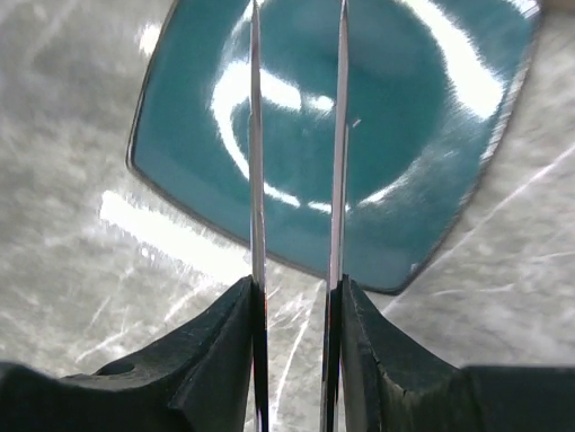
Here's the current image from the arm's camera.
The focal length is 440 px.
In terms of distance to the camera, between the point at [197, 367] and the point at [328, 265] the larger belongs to the point at [328, 265].
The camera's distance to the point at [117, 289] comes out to 0.277 m.
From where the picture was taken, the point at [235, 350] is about 0.097 m away.
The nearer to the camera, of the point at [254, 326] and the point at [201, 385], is the point at [201, 385].
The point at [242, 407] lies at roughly 0.107 m from the camera.
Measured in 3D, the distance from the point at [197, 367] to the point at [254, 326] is 0.046 m.
